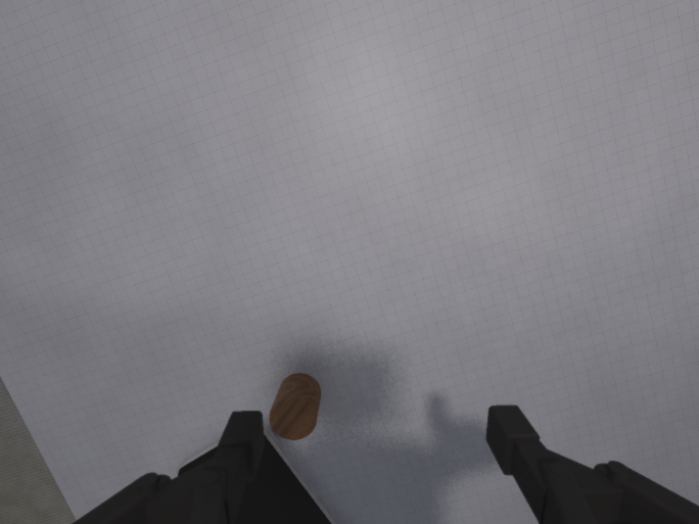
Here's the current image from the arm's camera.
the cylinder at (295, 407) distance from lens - 240 millimeters.
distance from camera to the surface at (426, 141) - 238 millimeters.
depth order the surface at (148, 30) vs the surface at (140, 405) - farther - The surface at (140, 405).
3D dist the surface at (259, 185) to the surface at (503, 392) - 220 millimeters.
